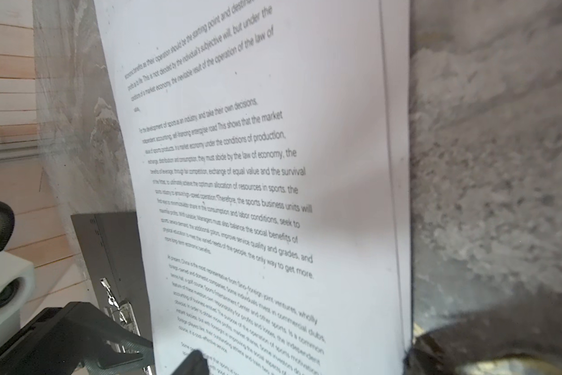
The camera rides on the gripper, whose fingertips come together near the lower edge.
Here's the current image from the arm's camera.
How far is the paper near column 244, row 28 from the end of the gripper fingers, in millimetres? Looks like 112mm.
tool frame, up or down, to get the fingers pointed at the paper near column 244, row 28 You'd move up.
